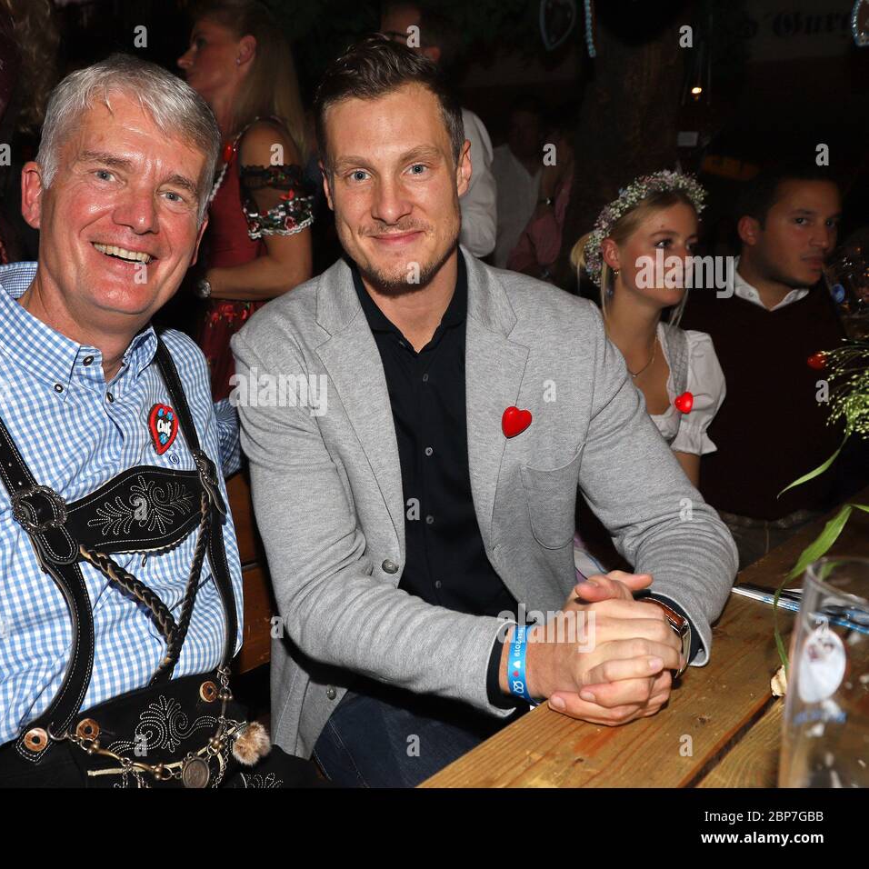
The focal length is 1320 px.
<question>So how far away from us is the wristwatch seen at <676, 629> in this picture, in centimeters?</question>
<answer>Around 121.9 cm.</answer>
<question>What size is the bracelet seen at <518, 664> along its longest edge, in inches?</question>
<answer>Around 2.6 in.</answer>
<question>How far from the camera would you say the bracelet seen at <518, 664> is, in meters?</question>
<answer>Around 1.205 m.</answer>
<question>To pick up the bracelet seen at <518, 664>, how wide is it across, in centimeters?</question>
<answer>Around 1.5 cm.</answer>
